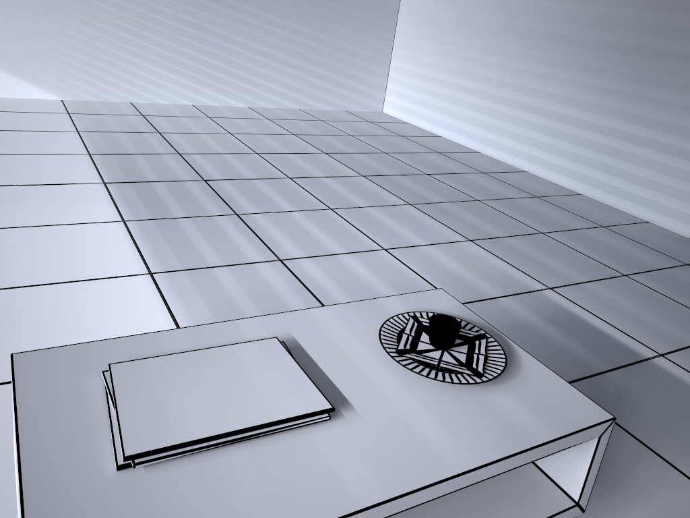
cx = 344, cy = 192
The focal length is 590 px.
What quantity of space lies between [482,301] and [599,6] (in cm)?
303

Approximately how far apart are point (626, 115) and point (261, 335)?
153 inches

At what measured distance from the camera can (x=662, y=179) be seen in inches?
167

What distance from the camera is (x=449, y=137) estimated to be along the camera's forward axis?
618 cm

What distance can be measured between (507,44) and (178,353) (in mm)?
4839

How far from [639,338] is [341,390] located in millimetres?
1824

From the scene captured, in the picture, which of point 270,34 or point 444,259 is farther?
point 270,34

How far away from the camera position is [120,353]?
1342mm

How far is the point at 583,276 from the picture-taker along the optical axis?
318 cm

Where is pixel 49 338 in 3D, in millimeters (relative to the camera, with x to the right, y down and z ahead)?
(-996, 490, 2002)

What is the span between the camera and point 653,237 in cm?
400

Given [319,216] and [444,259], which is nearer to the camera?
[444,259]

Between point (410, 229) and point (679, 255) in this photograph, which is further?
point (679, 255)

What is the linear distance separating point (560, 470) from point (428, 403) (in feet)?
1.42

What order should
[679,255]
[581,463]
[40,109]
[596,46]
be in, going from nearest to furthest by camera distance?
[581,463], [679,255], [596,46], [40,109]

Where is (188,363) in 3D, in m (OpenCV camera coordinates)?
(-0.34, 0.37, 1.30)

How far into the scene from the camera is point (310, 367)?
1391 millimetres

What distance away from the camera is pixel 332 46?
21.7 feet

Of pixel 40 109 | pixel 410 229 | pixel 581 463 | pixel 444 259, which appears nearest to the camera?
pixel 581 463

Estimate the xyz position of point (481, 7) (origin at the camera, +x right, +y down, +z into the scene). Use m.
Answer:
(1.31, -1.79, 5.71)

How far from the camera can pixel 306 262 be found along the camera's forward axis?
2.86m

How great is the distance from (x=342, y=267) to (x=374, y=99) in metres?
4.51

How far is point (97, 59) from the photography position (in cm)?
546
